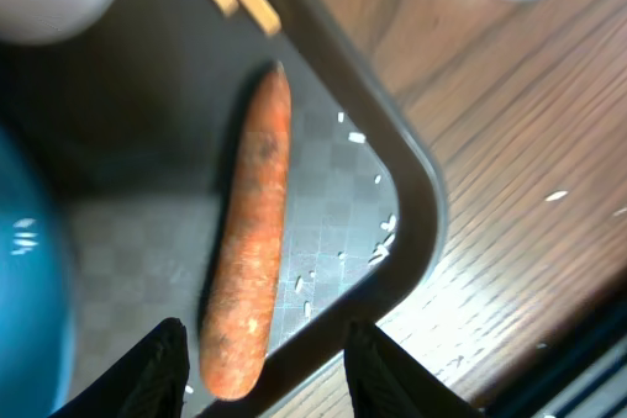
**Are the gripper and the carrot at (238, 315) aligned to within 2 cm?**
No

